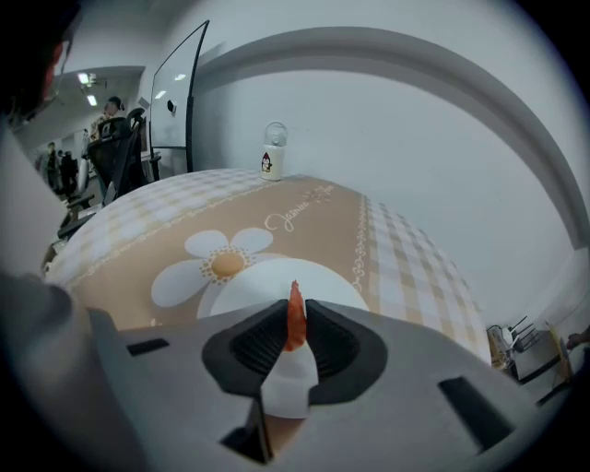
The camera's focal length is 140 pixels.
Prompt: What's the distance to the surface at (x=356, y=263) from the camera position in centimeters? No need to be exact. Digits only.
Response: 21

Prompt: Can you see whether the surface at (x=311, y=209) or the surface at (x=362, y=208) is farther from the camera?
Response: surface at (x=362, y=208)

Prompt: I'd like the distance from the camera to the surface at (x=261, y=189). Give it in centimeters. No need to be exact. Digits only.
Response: 41

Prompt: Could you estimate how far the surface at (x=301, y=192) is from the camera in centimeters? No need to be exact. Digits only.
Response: 45

